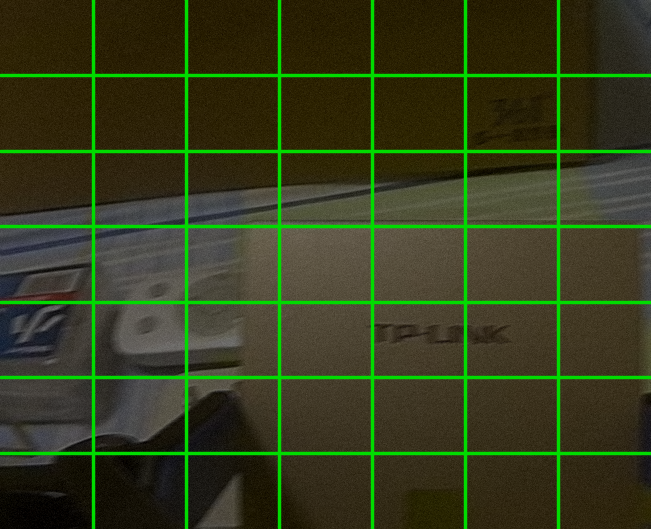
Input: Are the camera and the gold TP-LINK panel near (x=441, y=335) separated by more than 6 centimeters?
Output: yep
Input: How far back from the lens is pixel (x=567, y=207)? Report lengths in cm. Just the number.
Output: 27.7
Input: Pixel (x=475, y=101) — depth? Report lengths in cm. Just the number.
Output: 27.9
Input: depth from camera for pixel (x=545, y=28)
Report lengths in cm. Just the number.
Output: 25.2
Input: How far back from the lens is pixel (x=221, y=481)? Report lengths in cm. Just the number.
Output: 12.6
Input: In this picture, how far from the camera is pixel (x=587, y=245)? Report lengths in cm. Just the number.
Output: 13.2
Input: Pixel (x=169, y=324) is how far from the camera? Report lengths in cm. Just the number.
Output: 25.5
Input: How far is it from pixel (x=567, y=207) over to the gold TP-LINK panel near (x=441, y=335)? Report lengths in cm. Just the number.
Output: 16.4
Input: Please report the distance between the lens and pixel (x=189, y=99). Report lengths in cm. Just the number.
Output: 29.5
